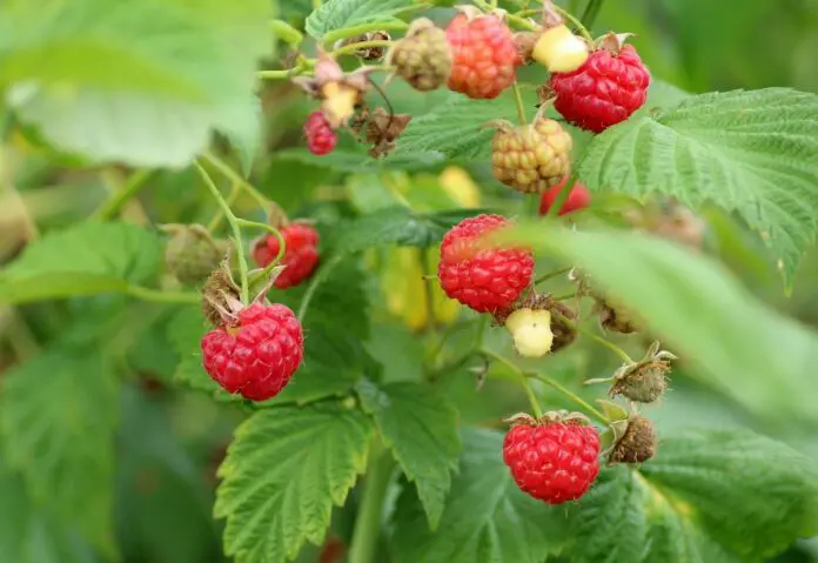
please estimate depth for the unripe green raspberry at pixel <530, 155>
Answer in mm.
It's about 343 millimetres away.

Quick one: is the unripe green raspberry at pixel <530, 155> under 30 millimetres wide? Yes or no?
yes

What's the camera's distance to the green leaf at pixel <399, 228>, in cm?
Close to 39.4 centimetres.

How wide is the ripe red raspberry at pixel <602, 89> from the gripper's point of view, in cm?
I'd say 1.8 centimetres.

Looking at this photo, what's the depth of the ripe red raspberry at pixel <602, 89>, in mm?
Approximately 348 millimetres.

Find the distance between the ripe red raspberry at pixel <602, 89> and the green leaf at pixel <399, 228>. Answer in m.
Somewhere around 0.064 metres.

